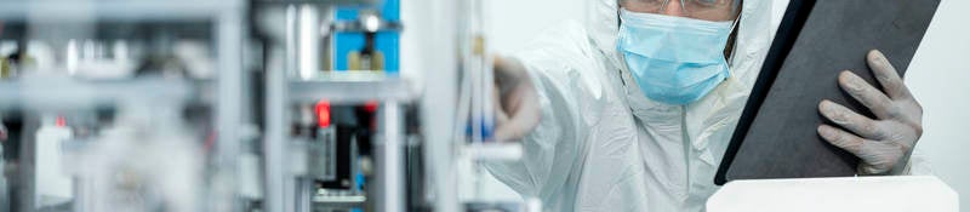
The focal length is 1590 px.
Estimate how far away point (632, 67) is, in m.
2.137
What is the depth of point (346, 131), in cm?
149.3
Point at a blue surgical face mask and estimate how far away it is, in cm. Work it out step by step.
Pixel: (673, 55)
Opposite edges: (618, 38), (729, 72)
Size in pixels = √((729 − 618)² + (72 − 38)²) = 116 px
True size ≈ 15.3 cm
Distance = focal length × true size ÷ size in pixels = 1590 × 15.3 ÷ 116 = 209.7 cm
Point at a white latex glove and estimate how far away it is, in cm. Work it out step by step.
Pixel: (878, 132)
Opposite edges: (869, 51), (882, 173)
Size in pixels = √((882 − 869)² + (173 − 51)²) = 123 px
True size ≈ 15.3 cm
Distance = focal length × true size ÷ size in pixels = 1590 × 15.3 ÷ 123 = 197.8 cm
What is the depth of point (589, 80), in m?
2.161
